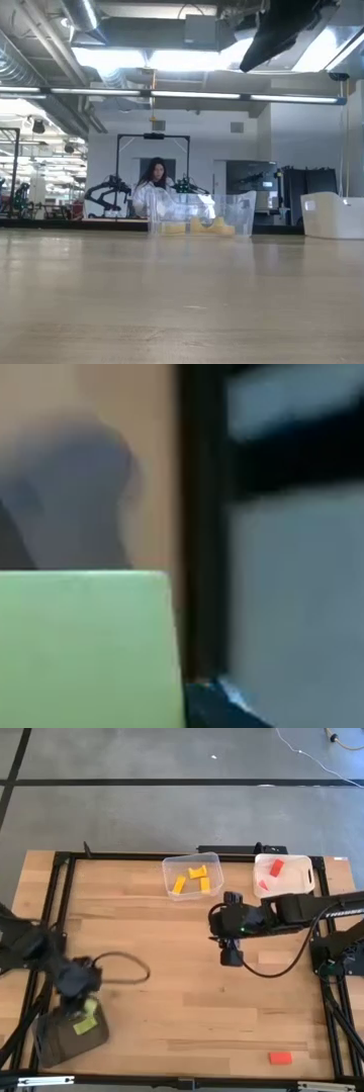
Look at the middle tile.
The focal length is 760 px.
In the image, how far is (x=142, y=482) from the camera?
322mm

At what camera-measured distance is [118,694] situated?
98mm

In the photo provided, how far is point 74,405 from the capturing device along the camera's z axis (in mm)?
300

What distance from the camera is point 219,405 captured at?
346 mm

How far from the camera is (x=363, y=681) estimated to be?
160.7cm

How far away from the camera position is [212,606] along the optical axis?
34.9 cm

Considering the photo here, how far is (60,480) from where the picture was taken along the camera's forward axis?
0.297m

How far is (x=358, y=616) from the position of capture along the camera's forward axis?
1.584 m

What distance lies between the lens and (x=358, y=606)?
1.583 meters

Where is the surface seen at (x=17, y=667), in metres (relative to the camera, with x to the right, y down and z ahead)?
(-0.021, 0.016, 0.097)
